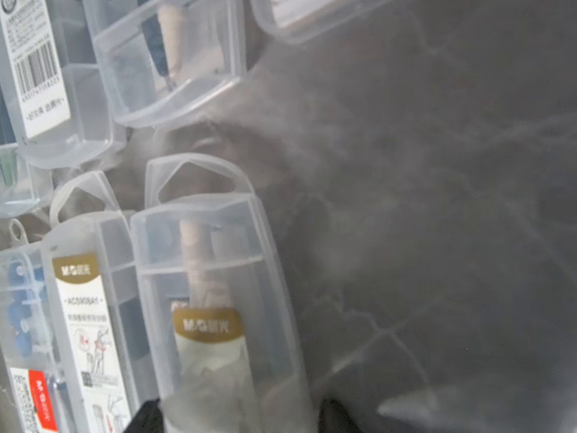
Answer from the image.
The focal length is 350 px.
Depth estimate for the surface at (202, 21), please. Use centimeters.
9
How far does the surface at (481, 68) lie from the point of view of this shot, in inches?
3
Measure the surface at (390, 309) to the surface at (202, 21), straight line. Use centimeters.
8
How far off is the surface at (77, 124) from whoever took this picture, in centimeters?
10
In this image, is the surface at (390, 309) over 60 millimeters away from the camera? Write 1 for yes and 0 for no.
1
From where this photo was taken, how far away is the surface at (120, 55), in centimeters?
9
